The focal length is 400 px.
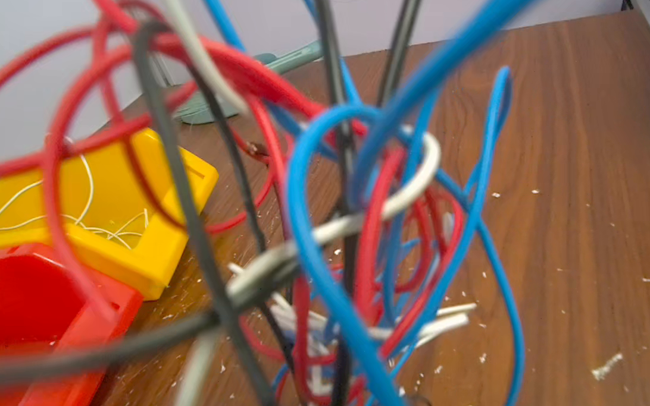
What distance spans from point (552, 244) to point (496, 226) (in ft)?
0.108

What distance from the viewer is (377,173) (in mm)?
70

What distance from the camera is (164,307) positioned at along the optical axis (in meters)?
0.286

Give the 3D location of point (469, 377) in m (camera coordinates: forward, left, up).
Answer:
(0.192, -0.070, -0.079)

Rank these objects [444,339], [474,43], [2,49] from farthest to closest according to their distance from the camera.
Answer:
[2,49], [444,339], [474,43]

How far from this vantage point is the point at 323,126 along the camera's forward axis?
0.212 ft

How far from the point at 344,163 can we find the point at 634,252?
0.224m

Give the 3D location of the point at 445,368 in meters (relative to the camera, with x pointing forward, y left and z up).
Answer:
(0.198, -0.060, -0.077)

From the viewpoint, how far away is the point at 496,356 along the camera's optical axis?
0.196 meters

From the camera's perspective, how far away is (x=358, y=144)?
7.1 centimetres

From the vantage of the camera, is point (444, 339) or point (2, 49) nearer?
point (444, 339)

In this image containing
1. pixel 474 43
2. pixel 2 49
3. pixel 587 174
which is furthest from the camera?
pixel 2 49

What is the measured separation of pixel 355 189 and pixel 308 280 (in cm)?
1.9

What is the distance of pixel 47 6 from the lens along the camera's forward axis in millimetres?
596

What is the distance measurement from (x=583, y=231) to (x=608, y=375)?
0.282 ft

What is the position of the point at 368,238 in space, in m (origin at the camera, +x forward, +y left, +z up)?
(0.067, -0.007, -0.006)

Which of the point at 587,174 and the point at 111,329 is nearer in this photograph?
the point at 111,329

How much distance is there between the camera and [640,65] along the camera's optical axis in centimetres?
34.1

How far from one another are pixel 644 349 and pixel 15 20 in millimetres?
747

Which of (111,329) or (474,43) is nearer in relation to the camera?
(474,43)

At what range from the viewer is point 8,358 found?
0.962 ft

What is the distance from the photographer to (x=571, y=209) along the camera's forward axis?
250 millimetres

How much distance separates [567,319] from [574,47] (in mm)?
302
